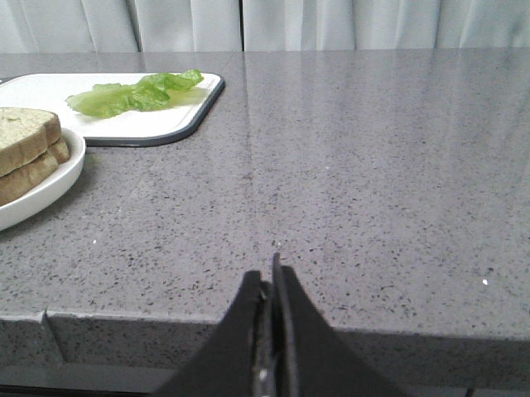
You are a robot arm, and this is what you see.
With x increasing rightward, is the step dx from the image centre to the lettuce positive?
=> No
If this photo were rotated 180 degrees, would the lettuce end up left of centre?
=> No
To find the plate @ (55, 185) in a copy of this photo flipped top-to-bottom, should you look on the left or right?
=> Left
